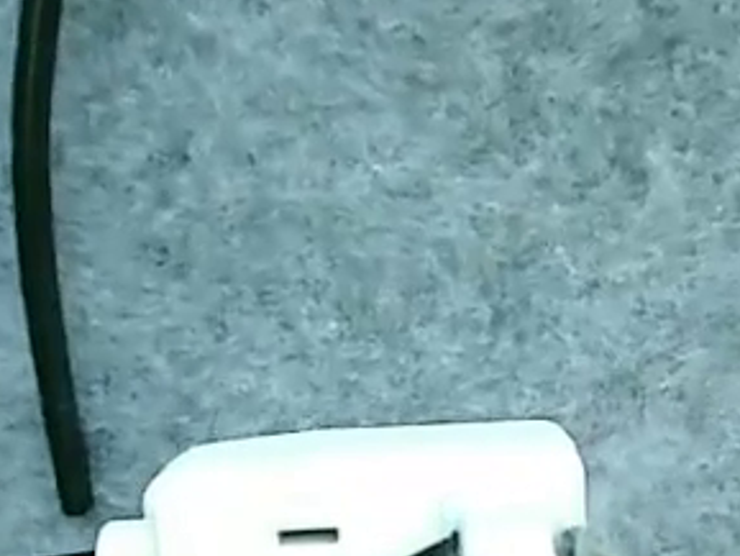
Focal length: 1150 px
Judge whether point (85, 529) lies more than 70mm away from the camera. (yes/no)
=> yes
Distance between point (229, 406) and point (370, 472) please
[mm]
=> 18mm
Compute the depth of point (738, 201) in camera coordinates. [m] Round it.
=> 0.12m
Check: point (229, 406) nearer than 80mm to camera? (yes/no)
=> no
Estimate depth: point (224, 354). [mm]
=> 130mm
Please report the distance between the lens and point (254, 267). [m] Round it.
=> 0.13m
